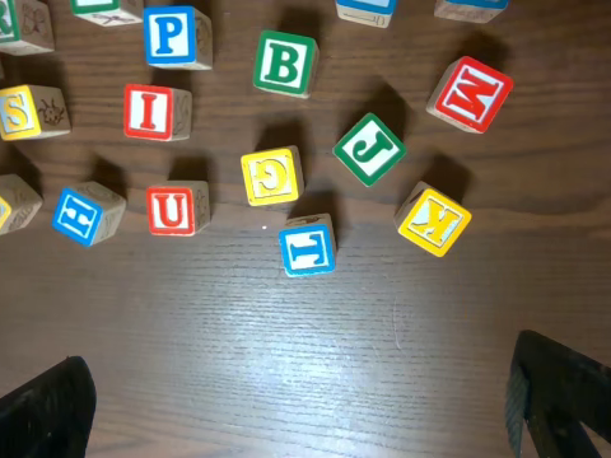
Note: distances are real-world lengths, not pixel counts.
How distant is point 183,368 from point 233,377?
40mm

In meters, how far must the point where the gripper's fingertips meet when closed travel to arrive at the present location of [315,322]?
0.200

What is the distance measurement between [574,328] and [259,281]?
20.8 centimetres

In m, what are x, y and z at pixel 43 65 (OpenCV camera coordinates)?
(-0.177, -0.111, 0.268)

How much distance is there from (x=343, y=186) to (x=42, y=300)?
0.251m

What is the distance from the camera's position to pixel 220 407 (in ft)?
1.048

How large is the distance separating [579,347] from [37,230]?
38.8 centimetres

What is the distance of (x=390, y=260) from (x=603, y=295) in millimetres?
133

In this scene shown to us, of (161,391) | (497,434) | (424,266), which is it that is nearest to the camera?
(424,266)

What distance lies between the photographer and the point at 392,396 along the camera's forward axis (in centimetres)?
29.9

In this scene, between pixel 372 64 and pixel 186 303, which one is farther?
pixel 186 303

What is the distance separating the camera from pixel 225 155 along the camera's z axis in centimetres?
27.0

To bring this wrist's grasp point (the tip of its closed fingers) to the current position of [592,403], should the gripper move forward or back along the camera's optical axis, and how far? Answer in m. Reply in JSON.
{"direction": "back", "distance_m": 0.023}

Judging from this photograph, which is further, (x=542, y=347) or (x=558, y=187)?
(x=558, y=187)

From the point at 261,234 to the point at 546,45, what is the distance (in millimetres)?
201

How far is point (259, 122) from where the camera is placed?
26.2 cm

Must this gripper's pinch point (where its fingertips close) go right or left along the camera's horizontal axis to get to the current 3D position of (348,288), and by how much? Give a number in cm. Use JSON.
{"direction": "right", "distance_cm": 3.3}

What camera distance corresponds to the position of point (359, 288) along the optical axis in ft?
0.925

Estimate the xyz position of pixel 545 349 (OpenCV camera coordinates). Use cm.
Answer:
(4.8, 2.4, 8.4)

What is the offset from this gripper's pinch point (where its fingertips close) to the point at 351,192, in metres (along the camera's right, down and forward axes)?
(0.034, -0.058, 0.171)

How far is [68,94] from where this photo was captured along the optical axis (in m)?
0.272

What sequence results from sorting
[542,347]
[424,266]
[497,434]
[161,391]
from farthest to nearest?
1. [161,391]
2. [497,434]
3. [424,266]
4. [542,347]

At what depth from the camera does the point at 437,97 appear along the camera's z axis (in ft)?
0.741

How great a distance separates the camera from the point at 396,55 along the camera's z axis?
24.3cm

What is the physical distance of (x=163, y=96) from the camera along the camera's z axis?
0.234 meters

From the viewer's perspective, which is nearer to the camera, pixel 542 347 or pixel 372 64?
pixel 542 347

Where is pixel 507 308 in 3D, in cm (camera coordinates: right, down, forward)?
(13.1, 5.2, 27.4)
